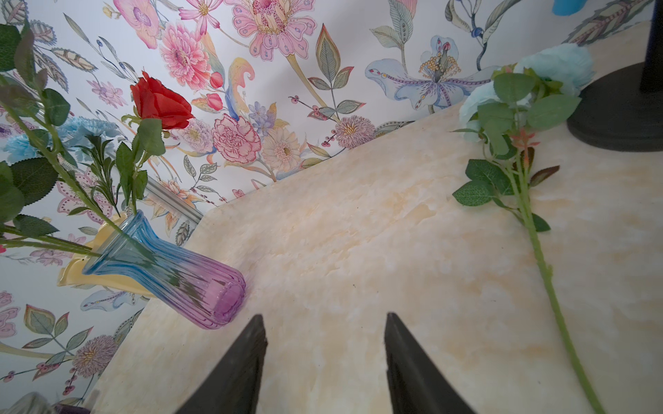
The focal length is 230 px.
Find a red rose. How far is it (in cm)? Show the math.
Position in the image: (160, 104)
Endpoints: (151, 118), (170, 89)
Apparent size = √((170 − 151)² + (118 − 89)²) = 35 px
Actual size ≈ 4.1 cm
Depth = focal length × actual size ÷ apparent size = 230 × 4.1 ÷ 35 = 26.9 cm
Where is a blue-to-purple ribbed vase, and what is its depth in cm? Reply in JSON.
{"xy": [201, 286], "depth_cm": 39.2}
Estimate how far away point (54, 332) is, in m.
0.606
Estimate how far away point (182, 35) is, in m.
0.440
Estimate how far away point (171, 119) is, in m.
0.292
